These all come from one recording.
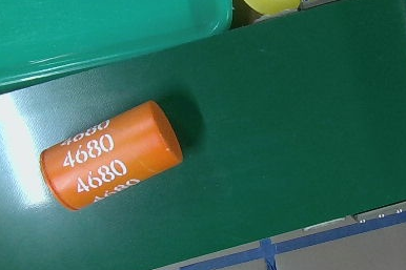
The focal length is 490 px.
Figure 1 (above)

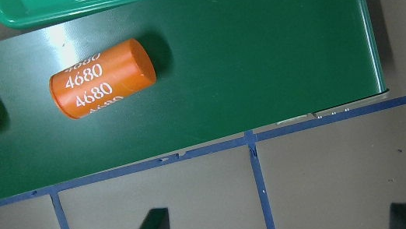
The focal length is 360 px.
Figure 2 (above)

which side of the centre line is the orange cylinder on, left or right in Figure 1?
left
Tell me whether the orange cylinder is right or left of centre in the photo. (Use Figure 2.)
left
